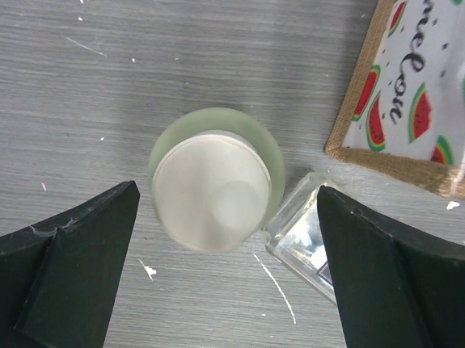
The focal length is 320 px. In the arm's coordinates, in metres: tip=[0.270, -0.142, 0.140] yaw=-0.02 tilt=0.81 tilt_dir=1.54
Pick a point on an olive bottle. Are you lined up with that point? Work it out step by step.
Olive bottle: at (211, 190)
Going straight down, the gripper lands at: (226, 191)
Error right in the picture ≈ -0.005 m
Error up in the picture ≈ 0.006 m
Picture right, in the arm's axes = (cos(yaw), sin(yaw)) = (cos(-0.02), sin(-0.02)) = (1.000, -0.020)
Picture up, in the arm's axes = (-sin(yaw), cos(yaw)) = (0.020, 1.000)
Move = error right * picture right + error up * picture up = -0.005 * (1.000, -0.020) + 0.006 * (0.020, 1.000) = (-0.005, 0.006) m
Target = tip + move = (0.270, -0.142) + (-0.005, 0.006) = (0.265, -0.136) m
Distance to move = sqrt((-0.005)^2 + 0.006^2) = 0.008 m
Lined up (within 0.02 m)? 0.008 < 0.02, so yes
